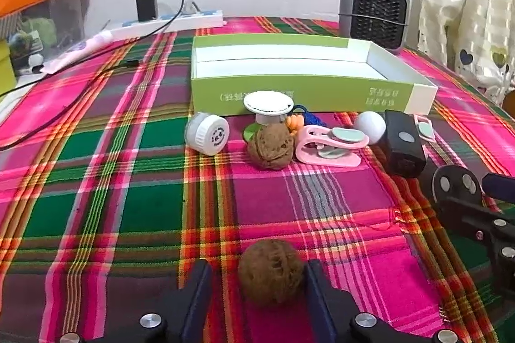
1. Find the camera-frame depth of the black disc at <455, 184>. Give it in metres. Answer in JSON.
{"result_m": 0.15}
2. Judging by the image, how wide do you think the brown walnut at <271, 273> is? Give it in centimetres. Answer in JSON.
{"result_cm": 3}
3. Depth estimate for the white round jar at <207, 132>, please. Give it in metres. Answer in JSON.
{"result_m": 0.17}
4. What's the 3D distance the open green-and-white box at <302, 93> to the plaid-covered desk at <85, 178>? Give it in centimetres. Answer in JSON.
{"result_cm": 18}
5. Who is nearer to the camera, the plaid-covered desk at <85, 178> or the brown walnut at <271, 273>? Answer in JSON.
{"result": "brown walnut"}
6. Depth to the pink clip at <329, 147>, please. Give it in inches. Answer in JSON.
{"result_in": 7}
